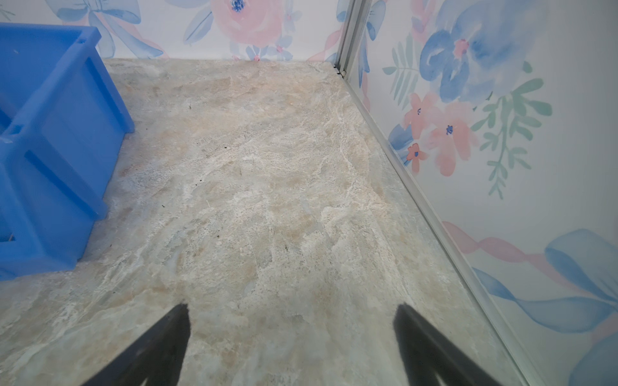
Tell me how far it is between the spot at pixel 174,133 and the spot at pixel 515,30. Measure in inches.
The spot at pixel 515,30 lies at a distance from the spot at pixel 174,133 of about 17.3 inches.
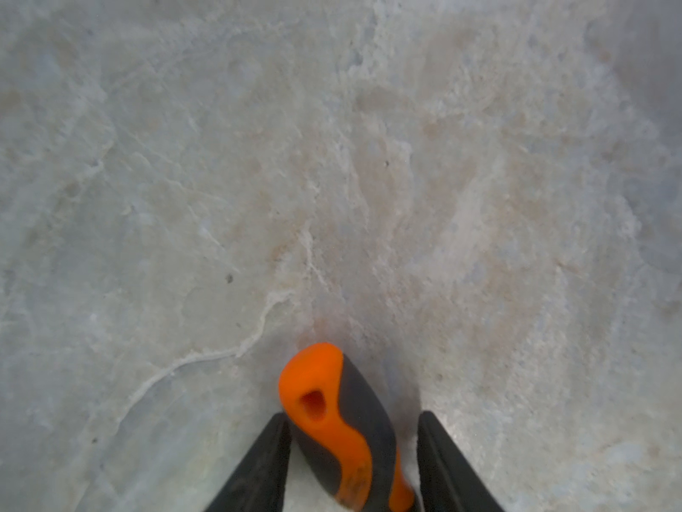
Tell me how far it is between the spot at pixel 91,494 and the spot at pixel 87,133. Measure in inches.
The spot at pixel 87,133 lies at a distance from the spot at pixel 91,494 of about 4.3 inches.
